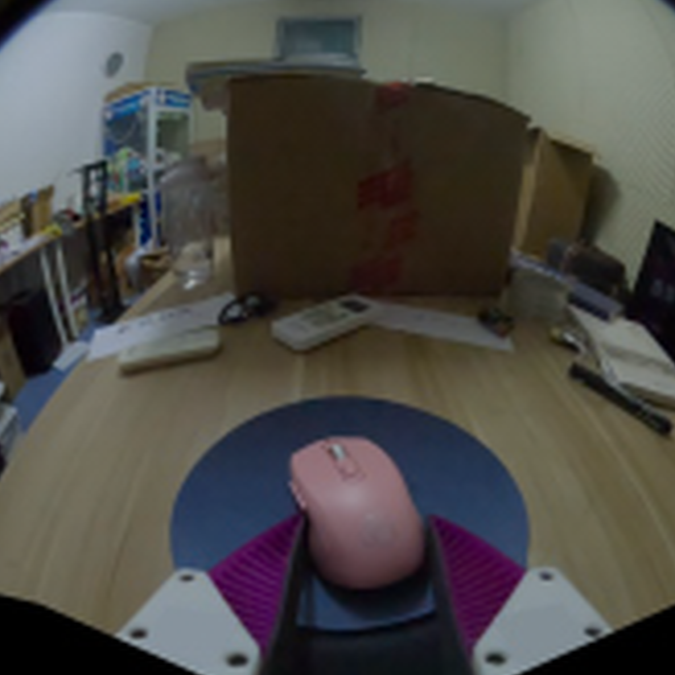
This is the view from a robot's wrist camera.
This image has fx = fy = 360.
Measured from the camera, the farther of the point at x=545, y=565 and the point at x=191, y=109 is the point at x=191, y=109.
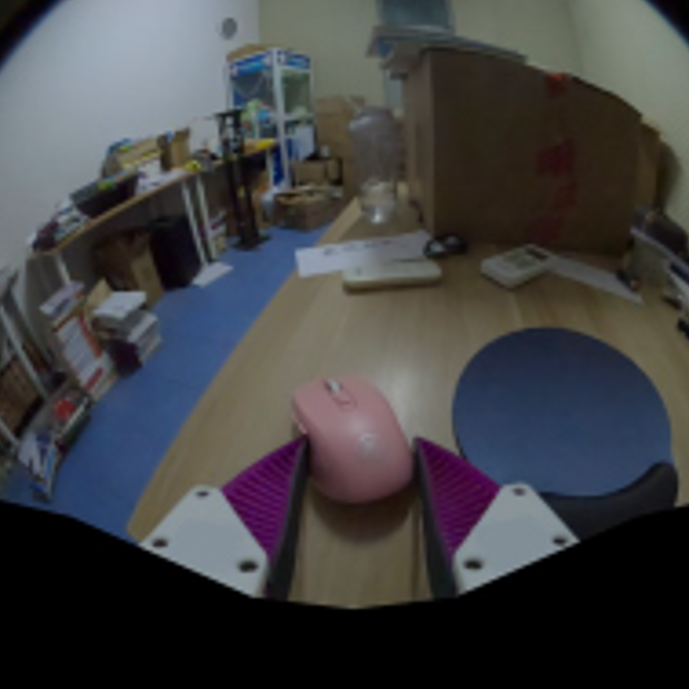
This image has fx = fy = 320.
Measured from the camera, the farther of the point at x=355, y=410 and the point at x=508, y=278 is the point at x=508, y=278.
